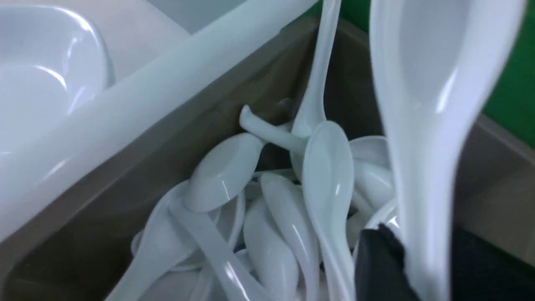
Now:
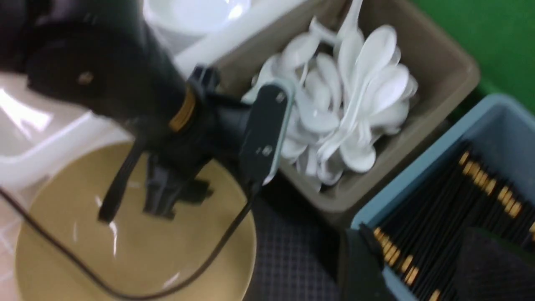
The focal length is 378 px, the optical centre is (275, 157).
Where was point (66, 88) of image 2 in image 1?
moved
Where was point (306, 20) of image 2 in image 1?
[232, 112]
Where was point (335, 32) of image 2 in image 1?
[288, 125]
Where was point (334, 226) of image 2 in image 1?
out of view
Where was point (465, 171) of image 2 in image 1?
out of view
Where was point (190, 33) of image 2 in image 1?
out of view
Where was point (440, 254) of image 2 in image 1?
out of view
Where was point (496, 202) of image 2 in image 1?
out of view
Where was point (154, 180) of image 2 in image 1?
out of view
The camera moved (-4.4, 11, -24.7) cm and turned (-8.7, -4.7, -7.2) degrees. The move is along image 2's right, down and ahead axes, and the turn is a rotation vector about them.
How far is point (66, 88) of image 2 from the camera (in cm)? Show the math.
Same point in image 1: it moved, so can't triangulate
Depth ≈ 18.8 cm
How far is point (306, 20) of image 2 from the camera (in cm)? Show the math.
Same point in image 1: (232, 112)
Lens distortion: small
Without the rotation = (232, 112) rotated by (8.7, 4.7, 7.2) degrees = (272, 50)
Disparity in x = 272 - 306 = -34 px
Pixels from centre = 272 - 275 = -3 px
Depth = (focal length * move right - pixels from centre * move ahead) / disparity = (378 * (-4.4) - (-3) * (-24.7)) / (-34) = (-1663.2 - 74.1) / (-34) = -1737.3 / (-34) = 51.1 cm
